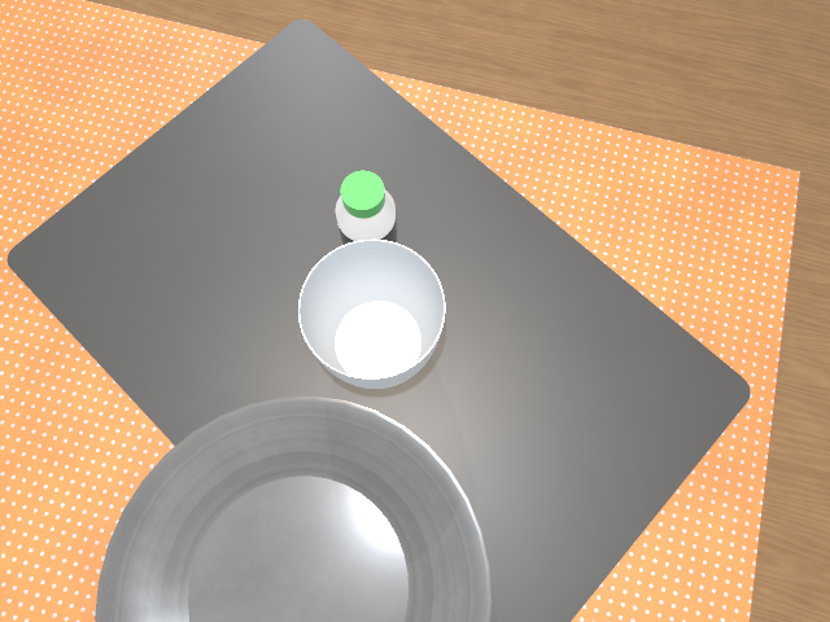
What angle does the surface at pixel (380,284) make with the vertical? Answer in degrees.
13°
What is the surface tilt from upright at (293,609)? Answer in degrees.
90°
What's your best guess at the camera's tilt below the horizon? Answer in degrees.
72°
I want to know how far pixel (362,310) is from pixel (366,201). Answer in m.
0.10 meters
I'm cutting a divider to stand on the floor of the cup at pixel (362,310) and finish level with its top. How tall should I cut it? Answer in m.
0.09 meters
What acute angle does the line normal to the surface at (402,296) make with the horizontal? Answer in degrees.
15°
